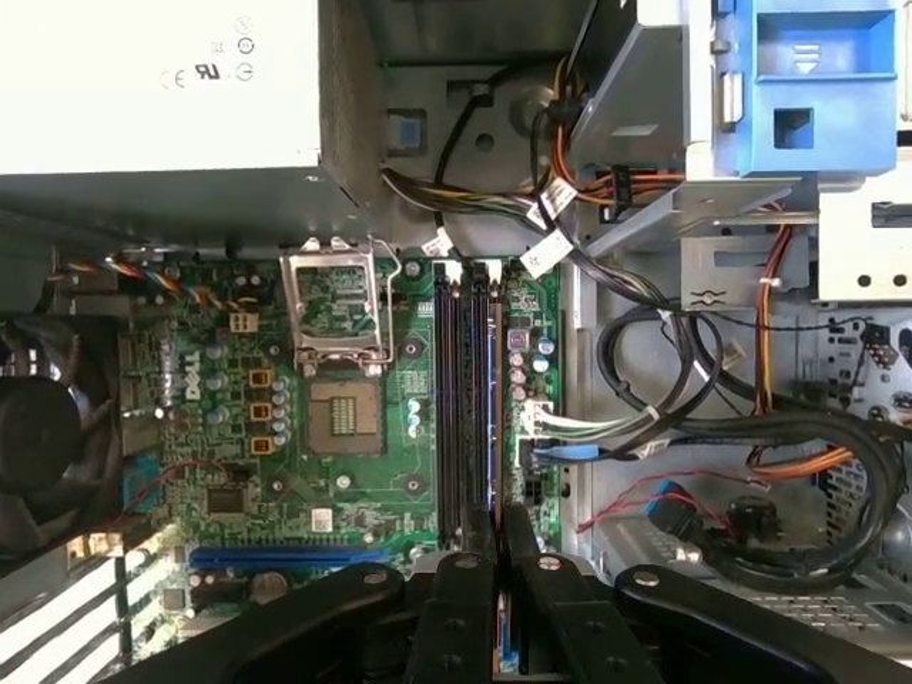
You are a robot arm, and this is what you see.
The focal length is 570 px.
In the camera's frame, with x right, y down, z forward, what is the (x, y, z) position of the ram in inches?
Answer:
(0.8, 0.8, 11.8)
Find the CPU socket in the camera frame (x right, y down, z forward) and report its coordinates in inches.
Answer:
(-2.5, 1.5, 12.2)
